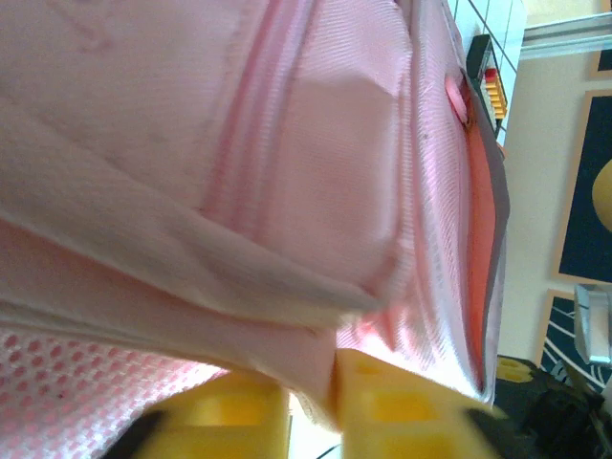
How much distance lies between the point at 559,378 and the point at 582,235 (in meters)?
0.516

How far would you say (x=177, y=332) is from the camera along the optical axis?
9.0 centimetres

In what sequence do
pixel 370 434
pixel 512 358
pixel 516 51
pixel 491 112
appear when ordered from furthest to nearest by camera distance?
pixel 516 51 > pixel 491 112 > pixel 512 358 > pixel 370 434

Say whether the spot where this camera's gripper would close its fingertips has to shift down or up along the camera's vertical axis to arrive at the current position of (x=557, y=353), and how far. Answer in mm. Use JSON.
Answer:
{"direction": "down", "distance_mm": 181}

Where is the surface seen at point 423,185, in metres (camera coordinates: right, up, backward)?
(0.067, 0.026, -0.212)

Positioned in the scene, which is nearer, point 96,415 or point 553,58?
point 96,415

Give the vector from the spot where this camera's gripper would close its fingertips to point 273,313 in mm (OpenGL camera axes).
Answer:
(-10, 12, -9)

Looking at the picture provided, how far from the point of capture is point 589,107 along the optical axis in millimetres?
643

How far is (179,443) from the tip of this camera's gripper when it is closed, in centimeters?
4.2

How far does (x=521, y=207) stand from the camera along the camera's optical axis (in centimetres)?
69.8

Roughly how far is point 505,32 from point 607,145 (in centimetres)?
26.5

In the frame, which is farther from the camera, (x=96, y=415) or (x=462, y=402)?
(x=96, y=415)

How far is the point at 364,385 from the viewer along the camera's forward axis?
0.238 feet

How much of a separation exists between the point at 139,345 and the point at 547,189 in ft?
2.504

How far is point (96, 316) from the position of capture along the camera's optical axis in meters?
0.085

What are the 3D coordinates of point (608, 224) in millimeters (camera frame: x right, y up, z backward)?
(508, 12, -625)

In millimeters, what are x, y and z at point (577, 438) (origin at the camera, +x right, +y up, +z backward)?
(147, -111, -202)

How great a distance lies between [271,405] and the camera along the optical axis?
0.218ft

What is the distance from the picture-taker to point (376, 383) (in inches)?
2.90

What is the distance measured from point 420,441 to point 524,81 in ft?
2.677

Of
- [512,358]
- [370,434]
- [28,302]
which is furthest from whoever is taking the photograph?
[512,358]

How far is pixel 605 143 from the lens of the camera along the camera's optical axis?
2.063ft

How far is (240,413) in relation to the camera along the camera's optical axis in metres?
0.072

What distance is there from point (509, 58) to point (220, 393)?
27.76 inches

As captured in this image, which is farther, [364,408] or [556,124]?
[556,124]

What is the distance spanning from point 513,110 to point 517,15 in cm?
17.1

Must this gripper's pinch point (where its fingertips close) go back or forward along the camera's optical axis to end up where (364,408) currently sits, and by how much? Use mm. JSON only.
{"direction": "back", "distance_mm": 28}
